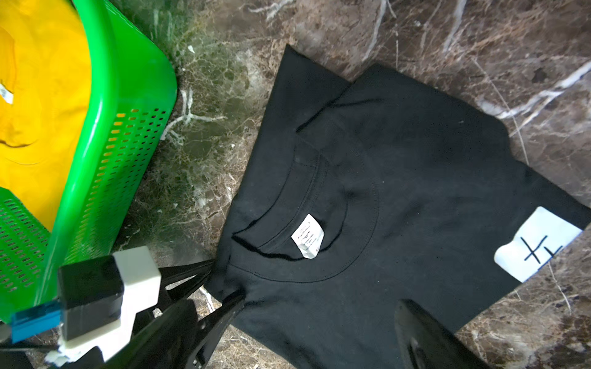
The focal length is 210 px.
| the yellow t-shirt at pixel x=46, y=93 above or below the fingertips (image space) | above |
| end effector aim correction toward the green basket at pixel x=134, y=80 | 12.6 centimeters left, then 8.7 centimeters up |
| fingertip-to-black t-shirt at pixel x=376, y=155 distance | 12.5 centimeters |
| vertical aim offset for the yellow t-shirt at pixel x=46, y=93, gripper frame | 7.6 centimeters up |
